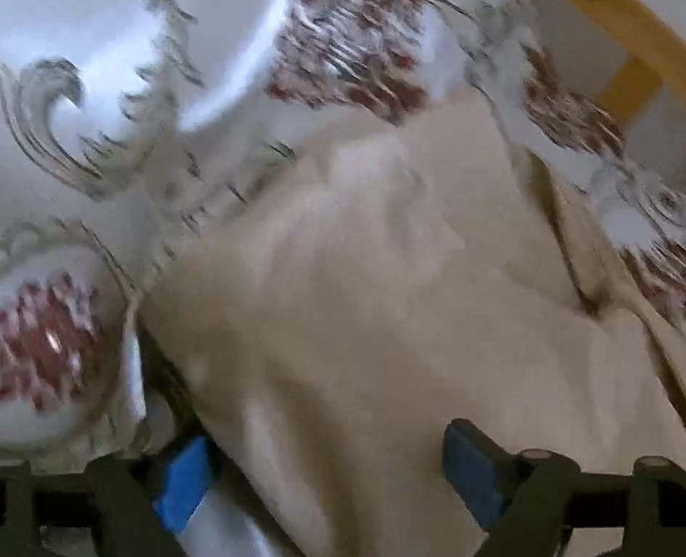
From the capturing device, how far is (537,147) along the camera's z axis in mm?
436

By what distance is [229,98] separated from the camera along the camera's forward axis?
243mm

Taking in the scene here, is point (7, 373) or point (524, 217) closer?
point (7, 373)

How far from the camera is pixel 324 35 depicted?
0.991 feet

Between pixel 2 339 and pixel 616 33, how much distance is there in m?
0.606

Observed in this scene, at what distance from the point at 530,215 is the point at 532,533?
0.282 metres

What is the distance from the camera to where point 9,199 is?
5.82 inches

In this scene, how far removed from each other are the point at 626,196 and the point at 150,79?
1.394ft

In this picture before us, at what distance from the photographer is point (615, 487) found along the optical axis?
84 millimetres

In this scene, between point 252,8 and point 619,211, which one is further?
point 619,211

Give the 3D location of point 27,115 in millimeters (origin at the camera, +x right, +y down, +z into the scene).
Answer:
(-108, -57, 157)

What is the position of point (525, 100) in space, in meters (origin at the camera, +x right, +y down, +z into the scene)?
(0.174, -0.170, 0.475)

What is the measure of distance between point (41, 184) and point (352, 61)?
22.5 cm

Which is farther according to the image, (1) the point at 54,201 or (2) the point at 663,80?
(2) the point at 663,80

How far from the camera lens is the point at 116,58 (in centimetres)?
19.6

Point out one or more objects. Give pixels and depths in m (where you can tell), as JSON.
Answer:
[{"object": "wooden bed rail", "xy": [653, 22], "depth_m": 0.469}, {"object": "large beige garment", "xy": [399, 290]}]

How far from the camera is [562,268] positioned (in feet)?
1.051

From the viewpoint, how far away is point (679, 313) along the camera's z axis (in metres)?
0.375
